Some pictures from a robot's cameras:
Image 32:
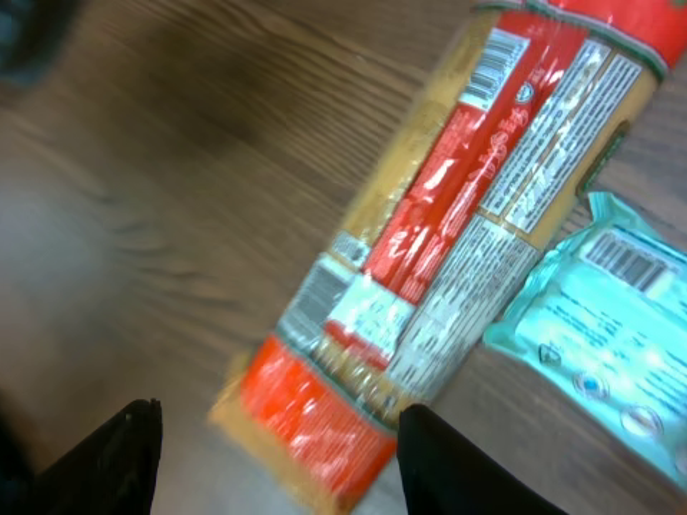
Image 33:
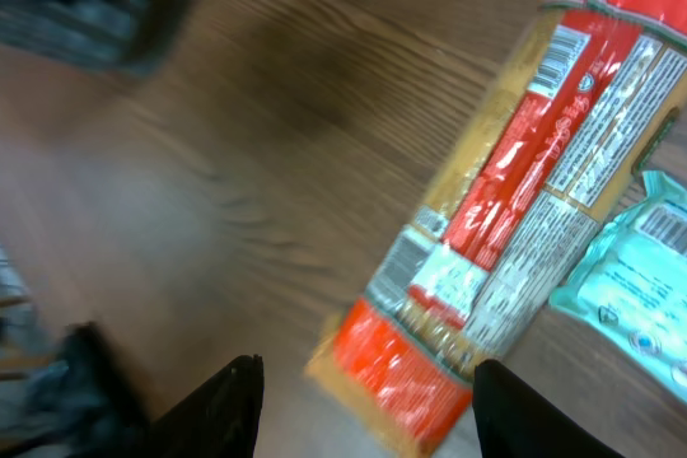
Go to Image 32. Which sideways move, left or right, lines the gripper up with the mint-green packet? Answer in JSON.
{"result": "right"}

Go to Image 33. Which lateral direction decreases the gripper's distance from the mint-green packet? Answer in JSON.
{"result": "right"}

